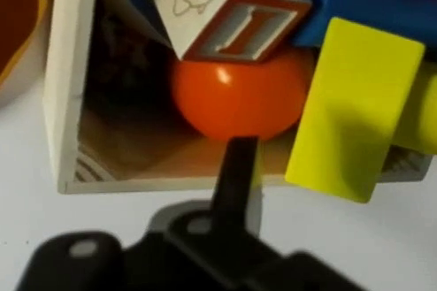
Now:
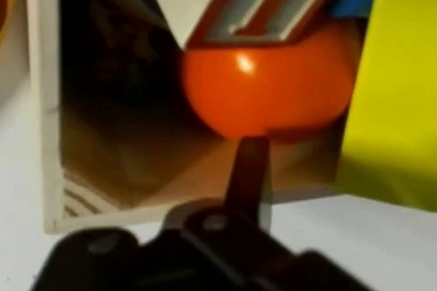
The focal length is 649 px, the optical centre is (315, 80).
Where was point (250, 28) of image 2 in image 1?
[231, 49]
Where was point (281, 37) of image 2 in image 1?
[253, 57]
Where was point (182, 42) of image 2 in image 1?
[180, 55]
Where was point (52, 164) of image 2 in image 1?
[71, 138]
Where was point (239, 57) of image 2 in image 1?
[219, 70]
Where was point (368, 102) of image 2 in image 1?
[315, 113]
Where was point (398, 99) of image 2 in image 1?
[338, 112]
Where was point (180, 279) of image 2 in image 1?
on the gripper
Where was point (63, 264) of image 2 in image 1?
on the gripper
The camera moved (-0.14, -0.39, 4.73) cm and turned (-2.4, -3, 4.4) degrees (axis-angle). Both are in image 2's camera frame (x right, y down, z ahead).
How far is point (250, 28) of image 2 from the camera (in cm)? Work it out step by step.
Match in image 1: (231, 49)
Lens distortion: small
With the camera's turn undone = (231, 49) rotated by (2.4, 3, -4.4) degrees = (262, 27)
Parallax in x = 262 - 250 = 12 px
Pixels from centre = 262 - 315 = -53 px
Depth = (focal length * move right - pixels from centre * move ahead) / parallax = (649 * (-0.14) - (-53) * 4.73) / 12 = (-90.86 - (-250.69)) / 12 = 159.83 / 12 = 13.3 cm
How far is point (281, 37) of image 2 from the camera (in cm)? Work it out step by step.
Match in image 1: (253, 57)
Lens distortion: small
With the camera's turn undone = (253, 57) rotated by (2.4, 3, -4.4) degrees = (284, 33)
Parallax in y = 33 - 37 = -4 px, too small to triangulate
Depth ≈ 14.6 cm
